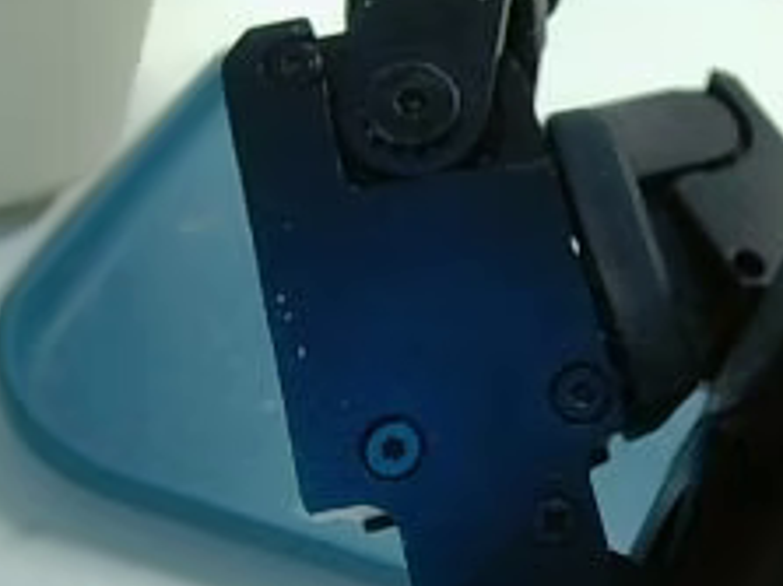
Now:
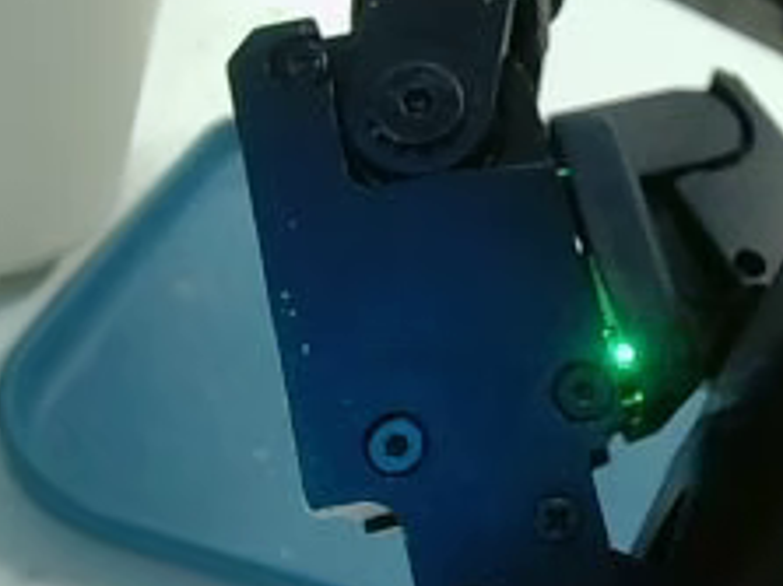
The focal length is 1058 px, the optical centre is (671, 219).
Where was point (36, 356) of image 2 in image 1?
[36, 296]
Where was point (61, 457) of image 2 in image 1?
[61, 405]
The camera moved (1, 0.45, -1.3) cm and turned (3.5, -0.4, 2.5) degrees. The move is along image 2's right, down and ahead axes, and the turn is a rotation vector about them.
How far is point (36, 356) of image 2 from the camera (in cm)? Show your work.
Same point in image 1: (36, 296)
Lens distortion: small
With the camera's turn undone = (36, 296) rotated by (-3.5, 0.4, -2.5) degrees = (47, 389)
Parallax in y = 389 - 356 = 33 px
Pixels from centre = 389 - 219 = 170 px
Depth = (focal length * move down - pixels from centre * move ahead) / parallax = (1058 * 0.45 - 170 * (-1.3)) / 33 = (476.1 - (-221)) / 33 = 697.1 / 33 = 21.1 cm
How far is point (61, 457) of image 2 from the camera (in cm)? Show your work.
Same point in image 1: (61, 405)
Lens distortion: small
With the camera's turn undone = (61, 405) rotated by (-3.5, 0.4, -2.5) degrees = (73, 498)
Parallax in y = 498 - 457 = 41 px
Pixels from centre = 498 - 219 = 279 px
Depth = (focal length * move down - pixels from centre * move ahead) / parallax = (1058 * 0.45 - 279 * (-1.3)) / 41 = (476.1 - (-362.7)) / 41 = 838.8 / 41 = 20.5 cm
